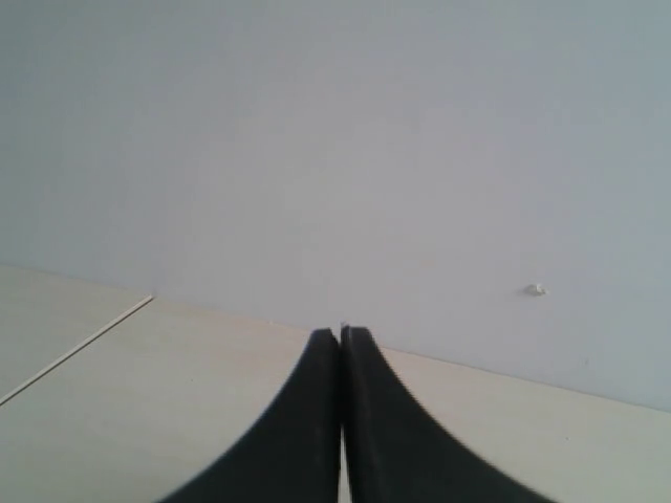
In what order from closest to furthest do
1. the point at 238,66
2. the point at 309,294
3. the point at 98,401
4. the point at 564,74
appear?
1. the point at 98,401
2. the point at 564,74
3. the point at 238,66
4. the point at 309,294

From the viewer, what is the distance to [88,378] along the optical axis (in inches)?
22.28

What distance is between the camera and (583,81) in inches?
22.70

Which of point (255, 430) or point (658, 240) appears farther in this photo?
point (658, 240)

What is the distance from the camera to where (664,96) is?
0.56 m

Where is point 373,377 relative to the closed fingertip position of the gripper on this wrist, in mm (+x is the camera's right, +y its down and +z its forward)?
(5, -6, -28)

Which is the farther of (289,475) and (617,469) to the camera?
(617,469)

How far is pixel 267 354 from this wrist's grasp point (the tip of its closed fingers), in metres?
0.57

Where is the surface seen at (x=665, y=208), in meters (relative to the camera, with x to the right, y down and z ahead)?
(0.382, -0.023, 0.600)

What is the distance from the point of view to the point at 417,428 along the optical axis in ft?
0.25

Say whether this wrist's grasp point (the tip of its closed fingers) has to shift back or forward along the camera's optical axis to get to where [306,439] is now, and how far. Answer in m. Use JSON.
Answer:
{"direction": "back", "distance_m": 0.046}

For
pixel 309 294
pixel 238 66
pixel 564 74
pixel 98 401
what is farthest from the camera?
pixel 309 294

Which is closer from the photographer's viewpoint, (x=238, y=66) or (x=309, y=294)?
(x=238, y=66)

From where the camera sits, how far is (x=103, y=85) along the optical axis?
0.70 m

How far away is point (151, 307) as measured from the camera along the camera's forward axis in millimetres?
758

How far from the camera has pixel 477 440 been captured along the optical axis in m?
0.56

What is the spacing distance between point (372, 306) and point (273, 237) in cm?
16.9

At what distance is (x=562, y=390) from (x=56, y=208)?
76.6 centimetres

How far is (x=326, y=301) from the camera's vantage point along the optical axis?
73.2 centimetres

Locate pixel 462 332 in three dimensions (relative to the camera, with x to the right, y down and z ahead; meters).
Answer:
(0.176, 0.142, 0.703)

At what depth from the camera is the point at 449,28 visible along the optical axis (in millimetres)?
588

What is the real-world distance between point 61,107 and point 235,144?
0.842ft

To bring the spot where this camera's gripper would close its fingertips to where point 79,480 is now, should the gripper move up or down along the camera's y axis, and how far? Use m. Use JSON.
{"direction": "down", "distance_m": 0.174}

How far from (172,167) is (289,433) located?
0.69m

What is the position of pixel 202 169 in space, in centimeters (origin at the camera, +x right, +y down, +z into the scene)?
(-17.9, -8.1, 70.9)

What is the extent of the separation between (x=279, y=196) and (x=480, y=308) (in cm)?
30.8
